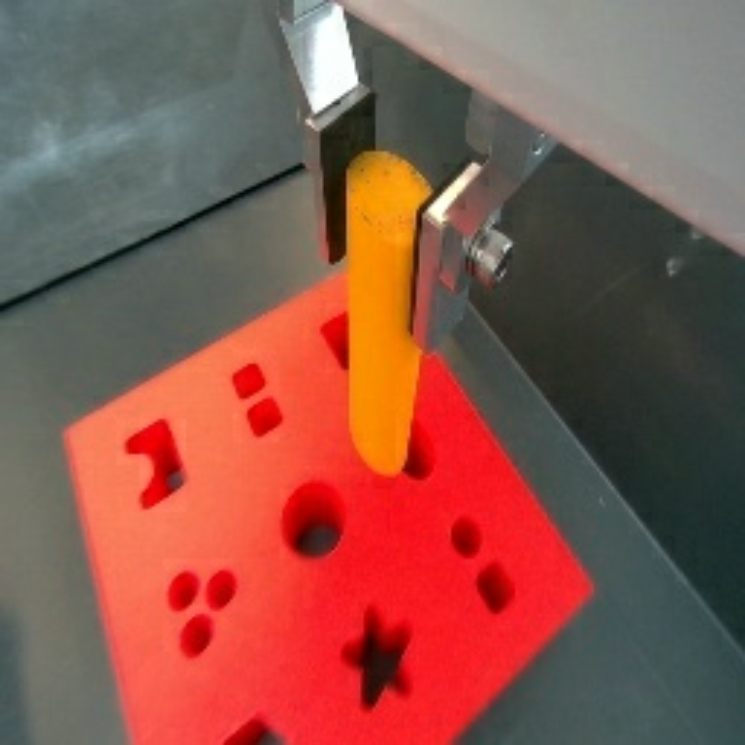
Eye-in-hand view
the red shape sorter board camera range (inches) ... 9.6
